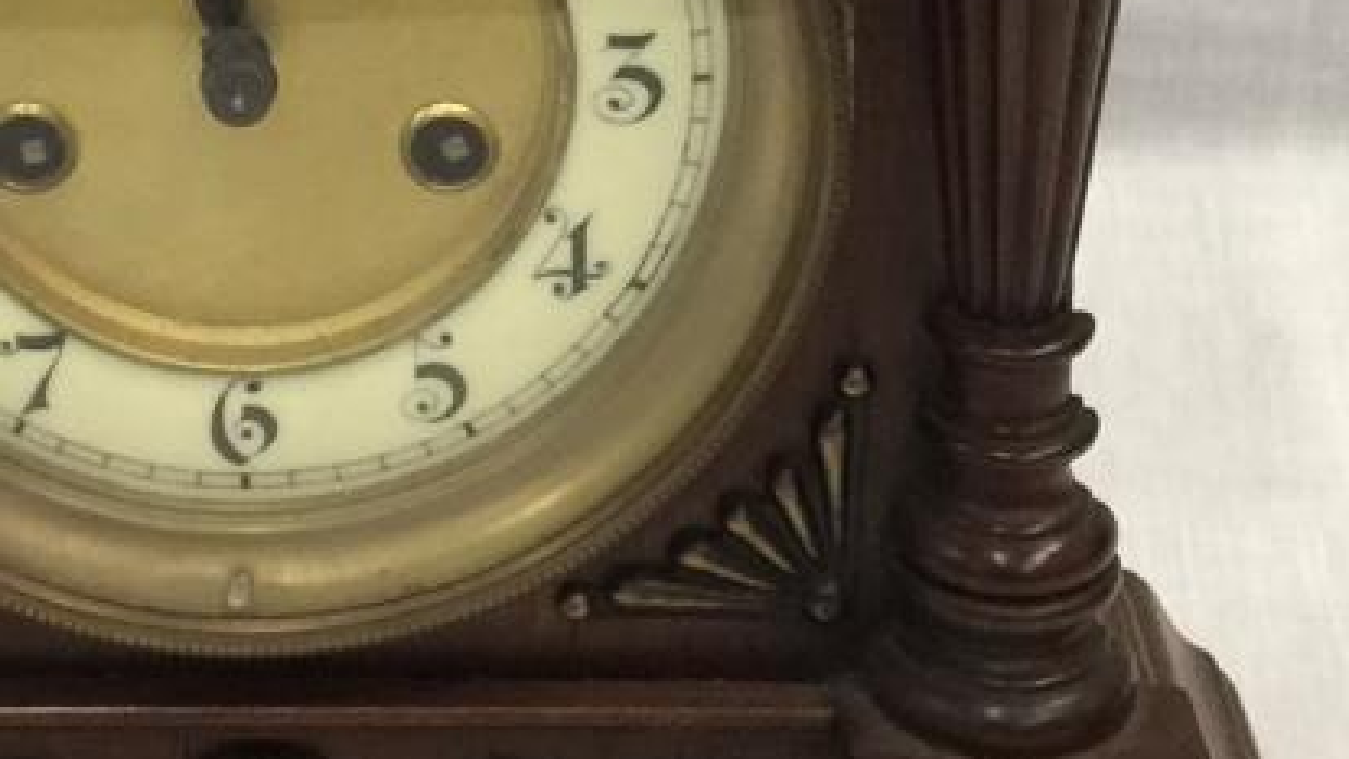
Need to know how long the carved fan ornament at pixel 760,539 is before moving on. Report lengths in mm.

46

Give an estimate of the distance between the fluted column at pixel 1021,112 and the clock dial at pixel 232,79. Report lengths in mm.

95

